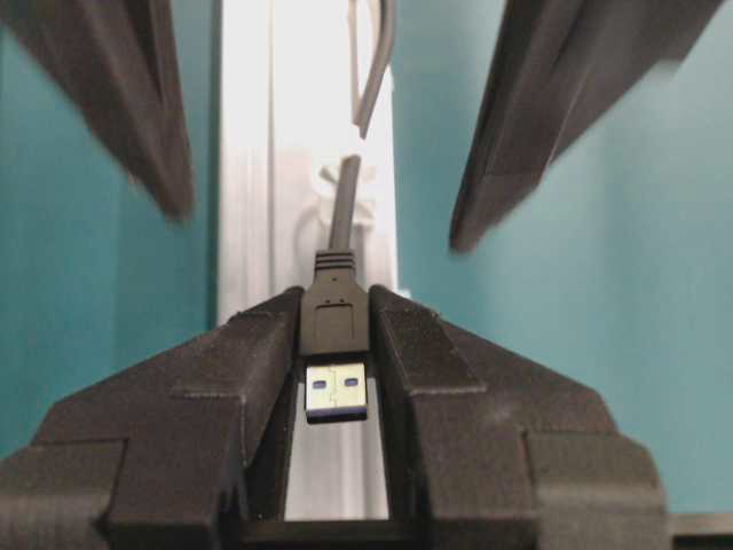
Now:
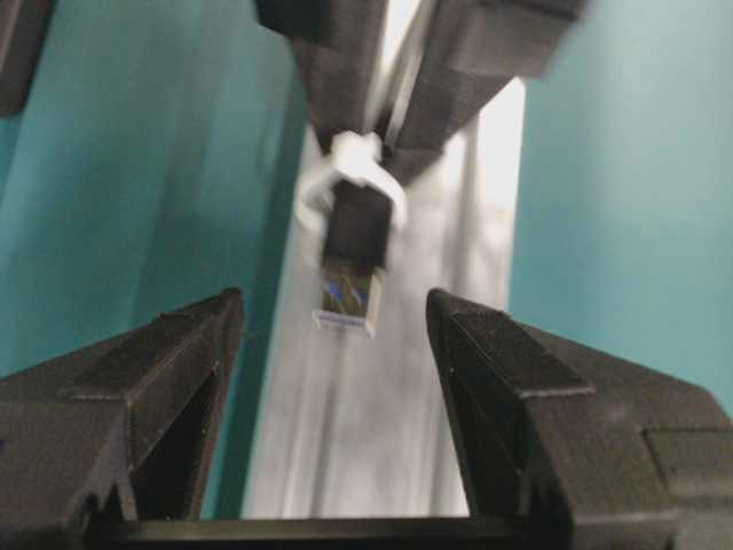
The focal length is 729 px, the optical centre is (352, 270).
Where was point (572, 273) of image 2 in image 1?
out of view
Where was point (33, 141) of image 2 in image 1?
out of view
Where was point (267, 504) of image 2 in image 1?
out of view
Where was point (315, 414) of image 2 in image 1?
out of view
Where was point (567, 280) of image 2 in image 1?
out of view
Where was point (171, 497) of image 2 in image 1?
on the gripper
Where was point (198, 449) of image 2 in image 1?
on the gripper
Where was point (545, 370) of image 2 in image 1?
on the gripper
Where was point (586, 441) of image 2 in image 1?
on the gripper
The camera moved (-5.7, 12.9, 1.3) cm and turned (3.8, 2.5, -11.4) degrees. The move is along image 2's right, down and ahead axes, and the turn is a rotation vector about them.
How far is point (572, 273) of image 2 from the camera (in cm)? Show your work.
Same point in image 1: out of view, so can't triangulate
Depth by eye ≈ 22.2 cm
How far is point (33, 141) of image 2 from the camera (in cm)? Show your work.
Same point in image 1: out of view, so can't triangulate
Depth by eye ≈ 22.2 cm
